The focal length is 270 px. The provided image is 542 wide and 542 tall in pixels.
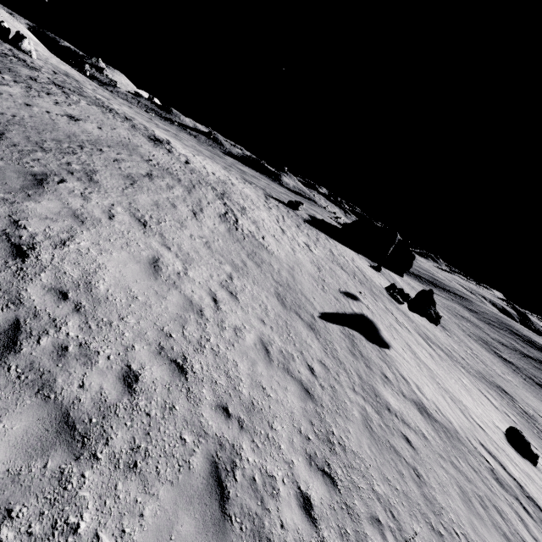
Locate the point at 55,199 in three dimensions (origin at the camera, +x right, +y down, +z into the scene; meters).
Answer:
(-6.09, -2.02, 7.66)

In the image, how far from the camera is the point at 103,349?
17.2 ft

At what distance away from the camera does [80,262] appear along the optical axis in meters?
6.50

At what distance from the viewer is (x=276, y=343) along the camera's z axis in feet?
29.7

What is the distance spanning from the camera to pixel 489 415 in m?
19.3

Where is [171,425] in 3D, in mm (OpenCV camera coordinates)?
(-1783, 2769, 4855)

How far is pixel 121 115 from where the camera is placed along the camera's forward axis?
22656 mm

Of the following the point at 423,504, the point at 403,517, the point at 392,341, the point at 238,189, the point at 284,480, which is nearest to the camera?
the point at 284,480

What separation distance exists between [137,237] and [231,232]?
6570 mm

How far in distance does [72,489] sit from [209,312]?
4863 mm

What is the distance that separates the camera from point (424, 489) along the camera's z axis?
7.73m

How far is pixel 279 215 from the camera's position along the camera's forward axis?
27938 millimetres

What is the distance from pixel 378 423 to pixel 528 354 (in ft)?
235

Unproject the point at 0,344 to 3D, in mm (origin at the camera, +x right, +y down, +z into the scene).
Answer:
(-4282, 1159, 4289)

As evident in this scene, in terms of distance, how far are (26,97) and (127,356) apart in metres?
14.4

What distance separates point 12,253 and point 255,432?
6.29 metres

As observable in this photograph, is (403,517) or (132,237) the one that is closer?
(403,517)

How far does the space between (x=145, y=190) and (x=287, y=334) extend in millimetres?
8674

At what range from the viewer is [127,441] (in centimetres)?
428

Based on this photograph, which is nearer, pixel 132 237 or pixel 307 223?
pixel 132 237

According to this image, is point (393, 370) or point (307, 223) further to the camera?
point (307, 223)

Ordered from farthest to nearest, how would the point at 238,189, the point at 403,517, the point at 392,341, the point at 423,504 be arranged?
the point at 238,189 → the point at 392,341 → the point at 423,504 → the point at 403,517

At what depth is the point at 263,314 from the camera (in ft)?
33.1
